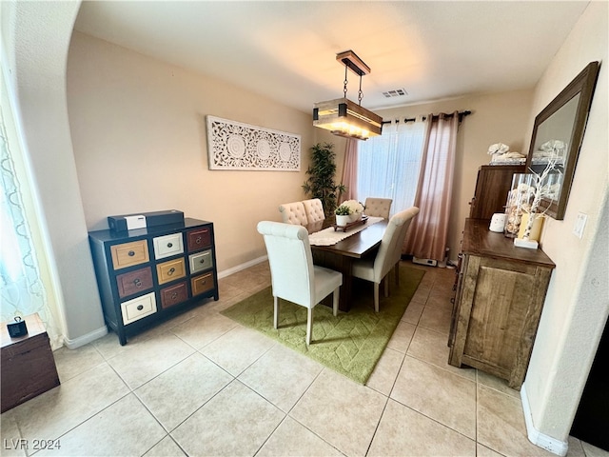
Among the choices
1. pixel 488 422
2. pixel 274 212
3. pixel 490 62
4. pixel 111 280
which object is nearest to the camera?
pixel 488 422

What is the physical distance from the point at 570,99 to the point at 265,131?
10.2 feet

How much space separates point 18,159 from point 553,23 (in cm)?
382

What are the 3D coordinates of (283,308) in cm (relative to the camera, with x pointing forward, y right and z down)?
(259, -23, 85)

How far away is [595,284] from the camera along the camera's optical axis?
1.08 metres

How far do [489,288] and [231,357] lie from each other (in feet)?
6.27

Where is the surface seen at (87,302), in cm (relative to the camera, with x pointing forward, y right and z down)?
(202, -180, 61)

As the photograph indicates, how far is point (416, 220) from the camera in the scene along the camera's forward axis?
3848 mm

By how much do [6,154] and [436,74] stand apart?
3.74 metres

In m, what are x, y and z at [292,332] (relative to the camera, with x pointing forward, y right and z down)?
(2.20, -0.11, 0.94)

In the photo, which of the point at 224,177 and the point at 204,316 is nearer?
the point at 204,316

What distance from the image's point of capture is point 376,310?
252cm

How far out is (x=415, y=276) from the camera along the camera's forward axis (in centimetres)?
341

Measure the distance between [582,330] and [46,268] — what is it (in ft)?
11.2

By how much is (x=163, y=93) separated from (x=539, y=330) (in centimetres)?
365

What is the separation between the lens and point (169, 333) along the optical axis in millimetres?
2172

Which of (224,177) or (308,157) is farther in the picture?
(308,157)

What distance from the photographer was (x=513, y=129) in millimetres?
3137

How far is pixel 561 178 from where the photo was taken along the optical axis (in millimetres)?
1403

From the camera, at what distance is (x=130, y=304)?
202 cm

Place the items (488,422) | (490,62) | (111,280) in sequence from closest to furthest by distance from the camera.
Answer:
(488,422), (111,280), (490,62)

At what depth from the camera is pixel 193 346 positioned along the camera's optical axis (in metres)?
2.02

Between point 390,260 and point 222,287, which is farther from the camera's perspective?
point 222,287
